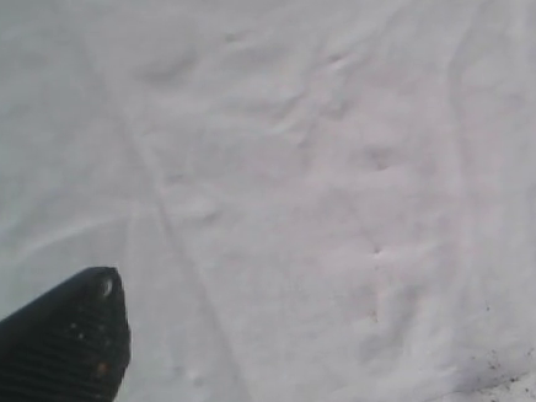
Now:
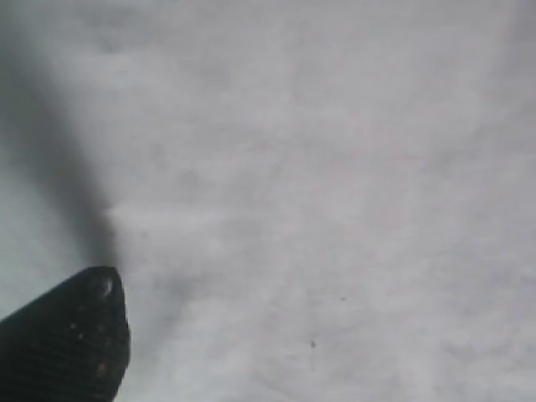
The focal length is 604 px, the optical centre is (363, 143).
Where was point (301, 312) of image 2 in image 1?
[477, 292]
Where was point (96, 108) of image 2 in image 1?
[373, 197]
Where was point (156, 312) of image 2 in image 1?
[401, 312]
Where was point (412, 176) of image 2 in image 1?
[521, 200]
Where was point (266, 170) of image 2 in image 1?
[454, 212]
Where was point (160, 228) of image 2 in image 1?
[403, 257]
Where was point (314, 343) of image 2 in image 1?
[485, 311]
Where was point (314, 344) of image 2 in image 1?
[485, 312]
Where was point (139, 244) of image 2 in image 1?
[392, 270]
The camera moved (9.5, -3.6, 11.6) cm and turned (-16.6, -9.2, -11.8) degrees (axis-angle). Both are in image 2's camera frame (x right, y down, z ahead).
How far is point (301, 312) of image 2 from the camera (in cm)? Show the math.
Match in image 1: (477, 292)
Lens distortion: small
Without the rotation = (477, 292) rotated by (16.6, 9.2, 11.8) degrees = (560, 148)
Disparity in x = 560 − 301 = 259 px
Pixels from centre = 560 − 363 = 197 px
Depth = (focal length × move right − pixels from centre × move ahead) ÷ disparity = (604 × 9.5 − 197 × 11.6) ÷ 259 = (5738 − 2285.2) ÷ 259 = 3452.8 ÷ 259 = 13.3 cm
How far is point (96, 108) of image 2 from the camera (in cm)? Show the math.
Match in image 1: (373, 197)
Lens distortion: small
Without the rotation = (373, 197) rotated by (16.6, 9.2, 11.8) degrees = (479, 32)
Disparity in x = 479 − 96 = 383 px
Pixels from centre = 479 − 363 = 116 px
Depth = (focal length × move right − pixels from centre × move ahead) ÷ disparity = (604 × 9.5 − 116 × 11.6) ÷ 383 = (5738 − 1345.6) ÷ 383 = 4392.4 ÷ 383 = 11.5 cm
